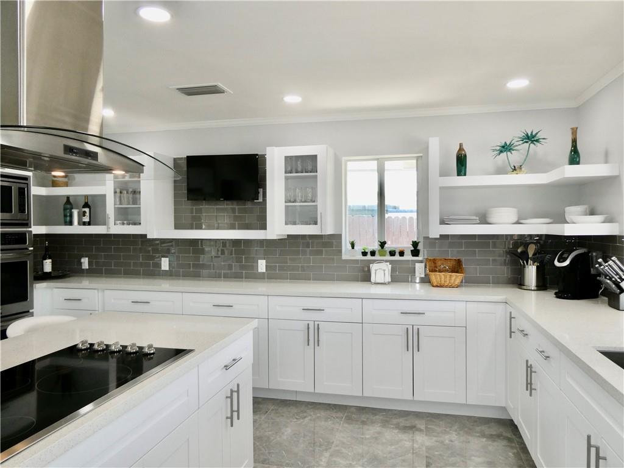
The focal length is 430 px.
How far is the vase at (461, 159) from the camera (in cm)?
355.4
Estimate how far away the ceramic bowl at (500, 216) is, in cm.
353.8
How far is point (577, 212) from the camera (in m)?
3.215
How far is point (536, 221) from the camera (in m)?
3.426
